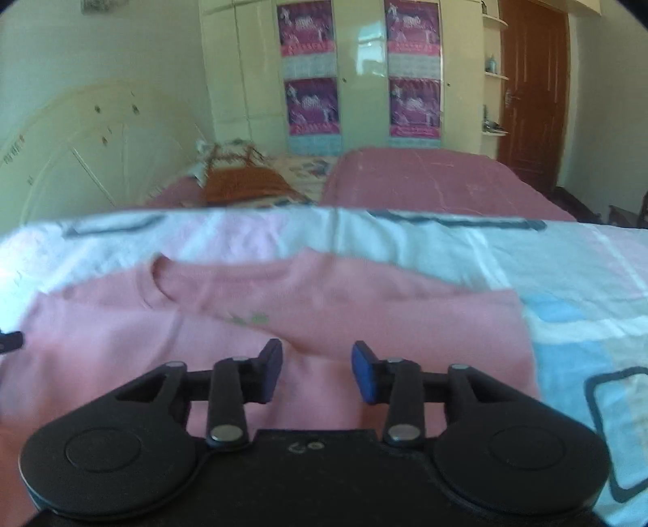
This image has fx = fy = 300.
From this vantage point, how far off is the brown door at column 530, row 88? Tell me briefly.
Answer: 1.91 meters.
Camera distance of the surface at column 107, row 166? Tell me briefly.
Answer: The camera is 1.08 meters from the surface at column 107, row 166.
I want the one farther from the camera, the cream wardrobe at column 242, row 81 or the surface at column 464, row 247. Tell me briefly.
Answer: The cream wardrobe at column 242, row 81, it's more distant.
